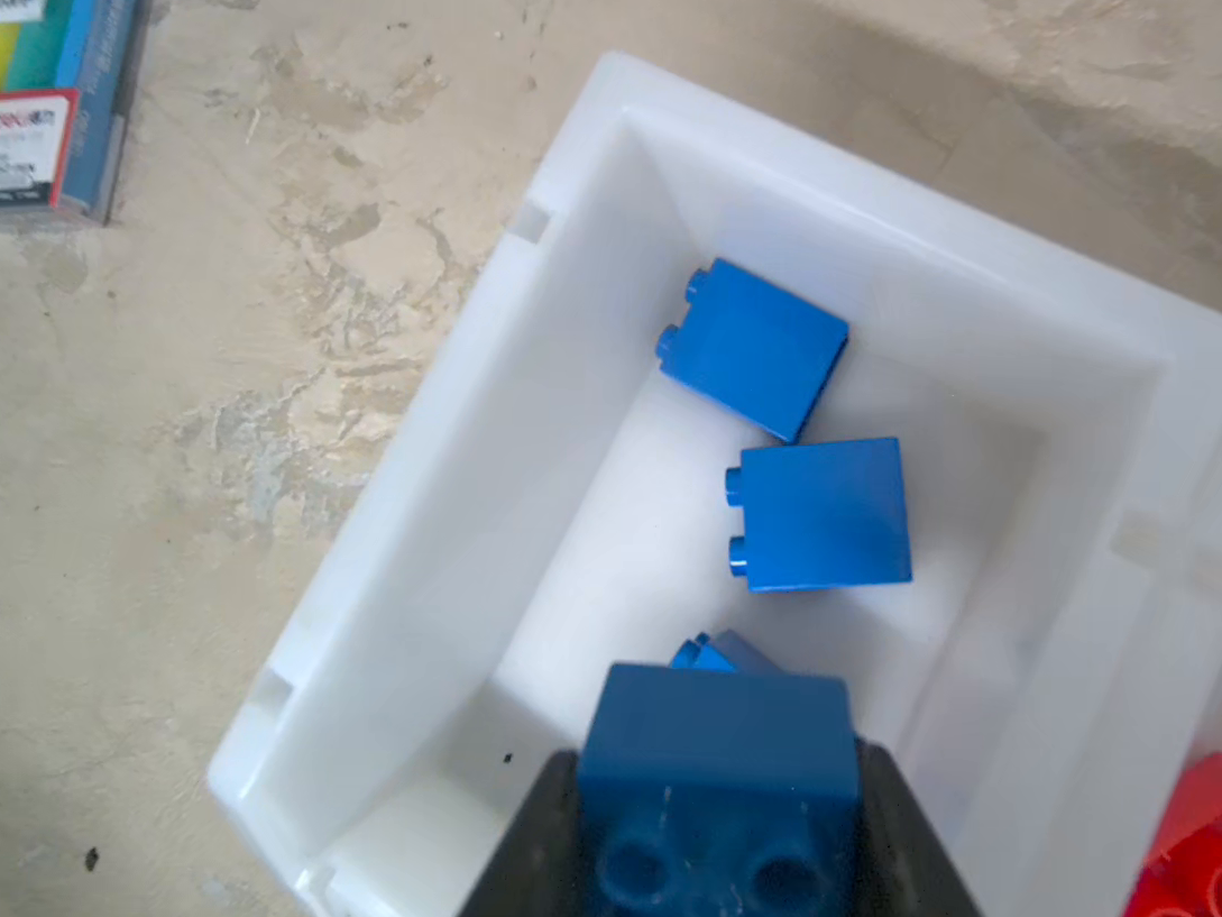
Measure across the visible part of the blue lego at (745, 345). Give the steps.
Actual span ≈ 3.9 cm
Opposite edges: (685, 314), (824, 386)
Span in pixels = √((824 − 685)² + (386 − 314)²) = 157 px
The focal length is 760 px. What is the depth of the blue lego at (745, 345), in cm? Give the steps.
Distance = focal length × actual span / span in pixels = 760 × 3.9 / 157 = 18.9 cm
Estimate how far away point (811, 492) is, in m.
0.181
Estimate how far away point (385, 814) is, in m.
0.173
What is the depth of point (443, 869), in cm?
16.6
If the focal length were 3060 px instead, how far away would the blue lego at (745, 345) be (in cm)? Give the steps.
Distance = focal length × actual span / span in pixels = 3060 × 3.9 / 157 = 76.0 cm
